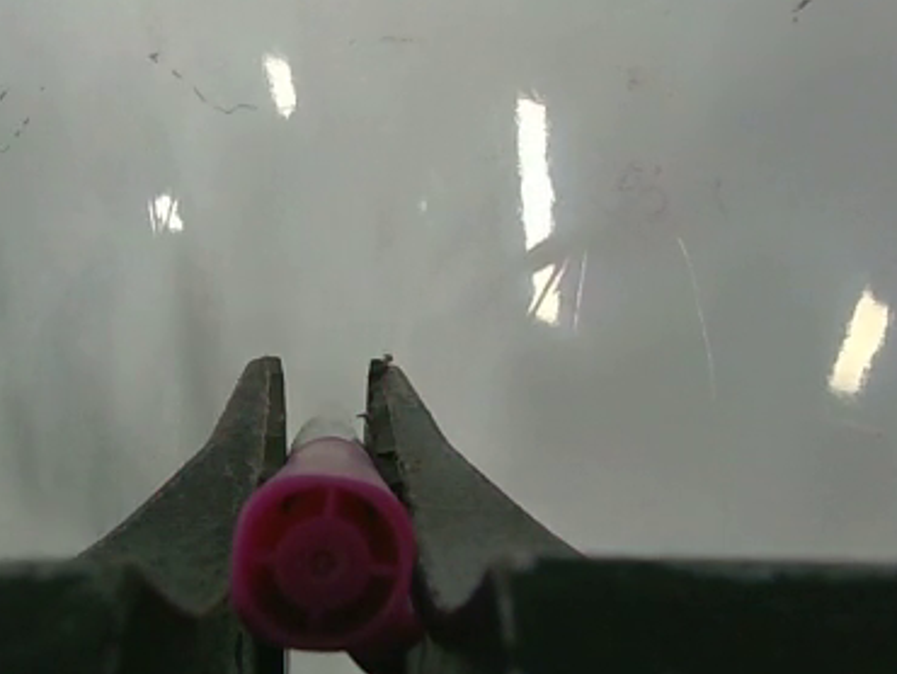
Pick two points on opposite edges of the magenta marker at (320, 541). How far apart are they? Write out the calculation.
True size ~ 1.4 cm
Edges: (233, 541), (413, 541)
Size in pixels = 413 - 233 = 180 px
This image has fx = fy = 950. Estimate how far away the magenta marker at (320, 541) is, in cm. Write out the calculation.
Depth = focal length * true size / size in pixels = 950 * 1.4 / 180 = 7.4 cm
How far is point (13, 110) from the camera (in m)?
0.32
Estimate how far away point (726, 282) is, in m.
0.23
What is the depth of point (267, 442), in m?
0.11
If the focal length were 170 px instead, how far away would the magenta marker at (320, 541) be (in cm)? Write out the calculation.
Depth = focal length * true size / size in pixels = 170 * 1.4 / 180 = 1.3 cm
